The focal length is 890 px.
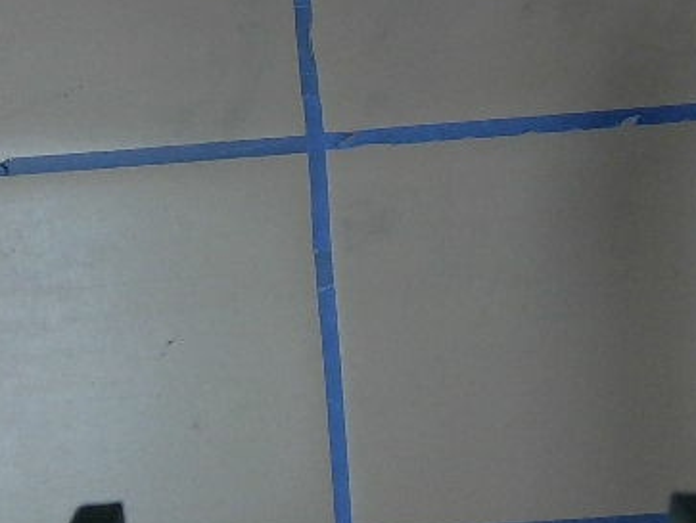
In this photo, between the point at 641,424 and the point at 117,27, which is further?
the point at 641,424

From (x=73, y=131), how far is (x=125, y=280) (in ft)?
0.30

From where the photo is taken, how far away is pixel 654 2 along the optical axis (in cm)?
49.3

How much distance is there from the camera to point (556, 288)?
52.2cm

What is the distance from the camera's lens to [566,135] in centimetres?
50.6

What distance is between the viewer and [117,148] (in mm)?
506

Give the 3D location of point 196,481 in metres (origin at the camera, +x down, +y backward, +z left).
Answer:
(0.131, -0.541, 0.090)

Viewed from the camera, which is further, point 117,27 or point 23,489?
point 23,489

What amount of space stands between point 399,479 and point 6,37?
0.34m

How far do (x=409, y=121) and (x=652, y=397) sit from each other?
0.22m

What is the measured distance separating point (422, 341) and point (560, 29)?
195 mm

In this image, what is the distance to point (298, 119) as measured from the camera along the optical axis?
19.84 inches

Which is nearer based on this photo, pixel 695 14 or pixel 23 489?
pixel 695 14

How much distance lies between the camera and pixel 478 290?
522 mm

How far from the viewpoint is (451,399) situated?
1.748 feet

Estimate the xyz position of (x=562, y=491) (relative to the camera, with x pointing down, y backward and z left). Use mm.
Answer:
(136, -543, -127)

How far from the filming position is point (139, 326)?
0.52 meters

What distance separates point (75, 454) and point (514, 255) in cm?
28.5

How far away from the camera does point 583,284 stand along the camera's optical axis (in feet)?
1.71

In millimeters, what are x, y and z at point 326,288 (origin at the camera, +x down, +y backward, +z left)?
(15, -521, 12)

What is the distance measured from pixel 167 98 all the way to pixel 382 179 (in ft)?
0.43
